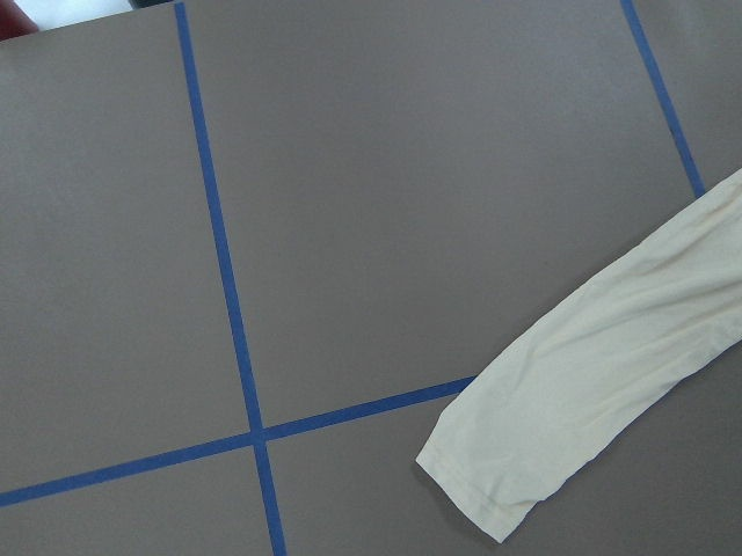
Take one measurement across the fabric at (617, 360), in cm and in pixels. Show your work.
Actual span: about 10.2 cm
Edges: (565, 299), (652, 402)
Span in pixels = sqrt((652 - 565)^2 + (402 - 299)^2) = 135 px
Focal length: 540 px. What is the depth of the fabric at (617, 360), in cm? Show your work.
Distance from the camera = focal length * actual span / span in pixels = 540 * 10.2 / 135 = 40.8 cm
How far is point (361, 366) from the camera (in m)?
0.43
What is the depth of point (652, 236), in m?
0.44
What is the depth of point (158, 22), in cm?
49.2
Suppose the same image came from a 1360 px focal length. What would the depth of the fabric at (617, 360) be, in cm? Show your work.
Distance from the camera = focal length * actual span / span in pixels = 1360 * 10.2 / 135 = 102.8 cm
